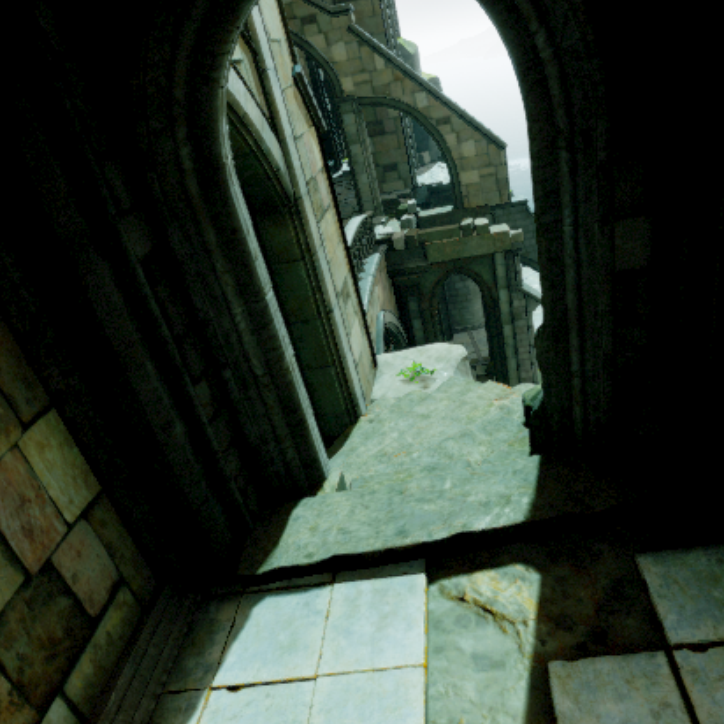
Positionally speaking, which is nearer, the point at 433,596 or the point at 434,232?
the point at 433,596

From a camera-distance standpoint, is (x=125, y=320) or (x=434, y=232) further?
(x=434, y=232)

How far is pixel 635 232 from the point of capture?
410cm

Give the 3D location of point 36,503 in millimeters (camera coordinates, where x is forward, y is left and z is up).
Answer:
(3911, 2066, -900)

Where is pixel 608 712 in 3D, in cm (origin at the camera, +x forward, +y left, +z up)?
(333, -152, -214)

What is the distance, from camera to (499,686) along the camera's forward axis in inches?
148

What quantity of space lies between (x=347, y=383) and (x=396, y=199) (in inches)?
717

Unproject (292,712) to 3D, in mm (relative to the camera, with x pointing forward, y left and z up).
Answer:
(3987, 450, -2398)

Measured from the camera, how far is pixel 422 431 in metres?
8.10

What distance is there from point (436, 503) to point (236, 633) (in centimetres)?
193

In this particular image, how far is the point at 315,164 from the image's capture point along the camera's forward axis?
378 inches

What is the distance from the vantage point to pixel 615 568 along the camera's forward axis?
4.28m

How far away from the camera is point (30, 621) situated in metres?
3.74

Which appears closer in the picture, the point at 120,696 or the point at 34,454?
the point at 34,454

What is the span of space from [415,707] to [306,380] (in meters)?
6.20

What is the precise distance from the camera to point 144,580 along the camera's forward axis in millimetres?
4859

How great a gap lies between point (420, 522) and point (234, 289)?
2553 mm

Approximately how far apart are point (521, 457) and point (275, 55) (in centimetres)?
656

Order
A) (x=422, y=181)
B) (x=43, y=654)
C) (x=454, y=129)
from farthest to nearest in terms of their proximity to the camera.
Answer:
(x=422, y=181)
(x=454, y=129)
(x=43, y=654)

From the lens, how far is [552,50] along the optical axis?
11.8 feet

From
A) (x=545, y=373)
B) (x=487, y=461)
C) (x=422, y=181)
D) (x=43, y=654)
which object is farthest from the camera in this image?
(x=422, y=181)

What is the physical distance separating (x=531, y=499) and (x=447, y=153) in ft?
65.0

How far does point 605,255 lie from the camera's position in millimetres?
4136
